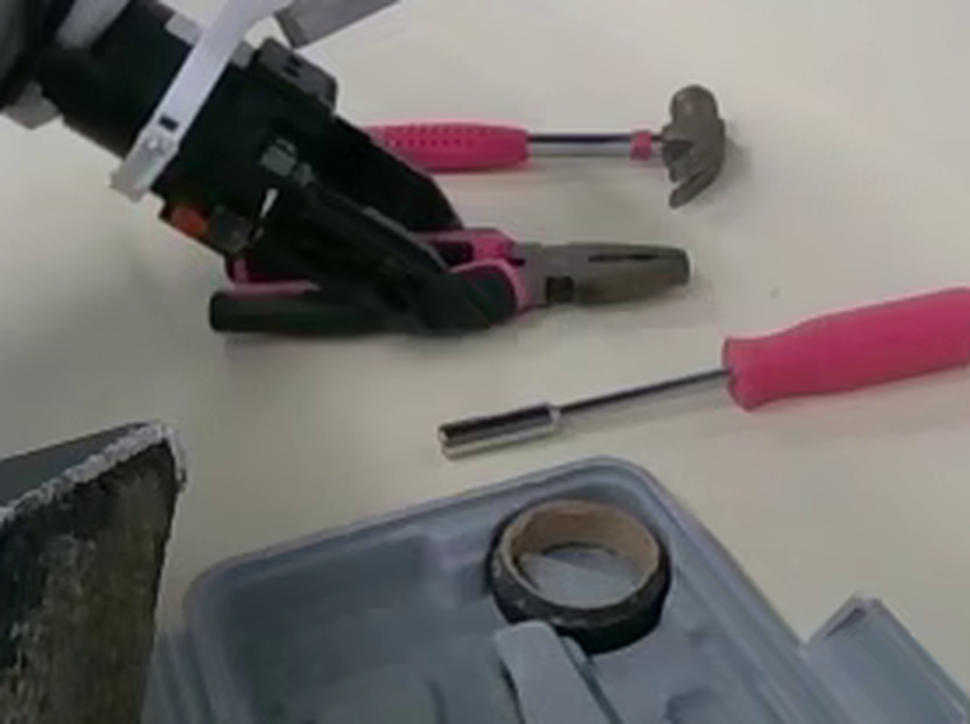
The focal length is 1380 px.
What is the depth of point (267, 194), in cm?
40.5
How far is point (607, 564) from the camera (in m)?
0.34
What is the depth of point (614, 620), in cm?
31.4
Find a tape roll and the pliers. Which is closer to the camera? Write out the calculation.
Tape roll: at (607, 627), depth ≈ 31.4 cm
Pliers: at (513, 278), depth ≈ 43.2 cm
Compare the depths: 31.4 < 43.2
Closer: tape roll
